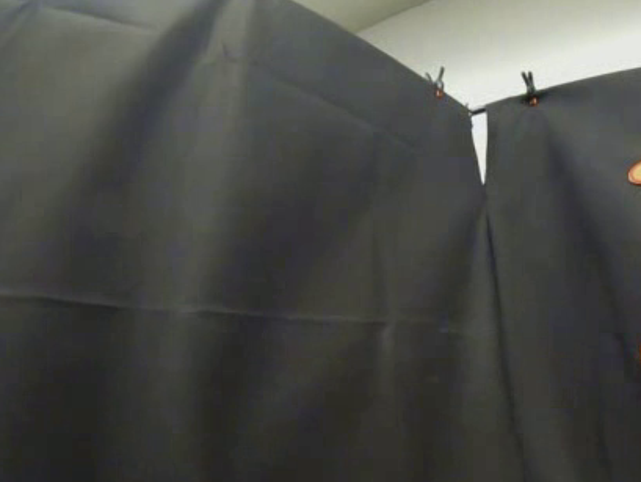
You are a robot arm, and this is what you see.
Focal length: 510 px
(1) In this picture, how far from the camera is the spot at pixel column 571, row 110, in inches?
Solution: 42.1 inches.
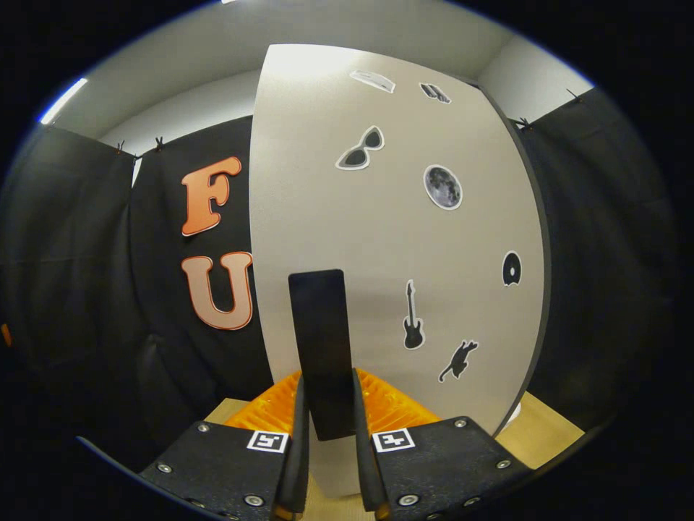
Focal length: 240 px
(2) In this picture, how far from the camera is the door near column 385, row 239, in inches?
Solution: 6.3 inches.
